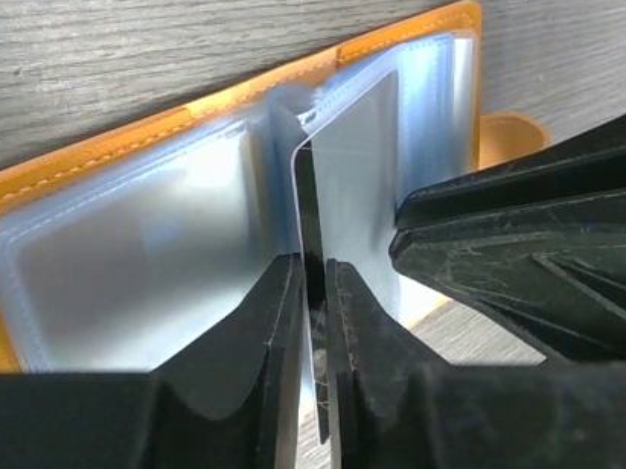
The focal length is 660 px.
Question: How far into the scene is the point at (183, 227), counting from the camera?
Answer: around 5.4 in

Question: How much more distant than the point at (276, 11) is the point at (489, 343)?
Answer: around 5.7 in

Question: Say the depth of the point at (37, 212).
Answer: around 4.5 in

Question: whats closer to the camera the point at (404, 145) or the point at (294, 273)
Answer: the point at (294, 273)

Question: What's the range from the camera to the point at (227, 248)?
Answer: around 5.8 in

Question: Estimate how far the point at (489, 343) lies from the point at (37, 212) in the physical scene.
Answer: around 8.5 in

